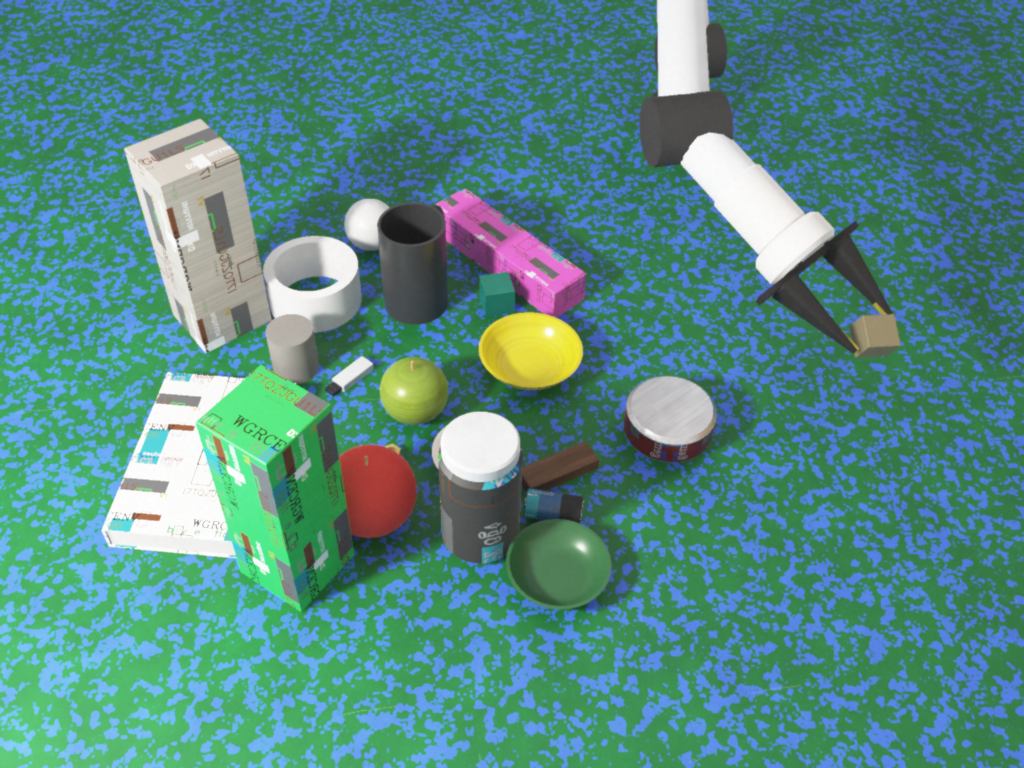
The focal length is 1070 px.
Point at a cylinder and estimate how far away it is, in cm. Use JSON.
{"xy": [293, 347], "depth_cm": 102.2}
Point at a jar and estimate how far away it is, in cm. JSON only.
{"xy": [480, 486], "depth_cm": 84.0}
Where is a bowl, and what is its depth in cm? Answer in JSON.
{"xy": [558, 564], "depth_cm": 92.3}
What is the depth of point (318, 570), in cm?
88.3
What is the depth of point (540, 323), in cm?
109.8
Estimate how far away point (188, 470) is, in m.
0.95
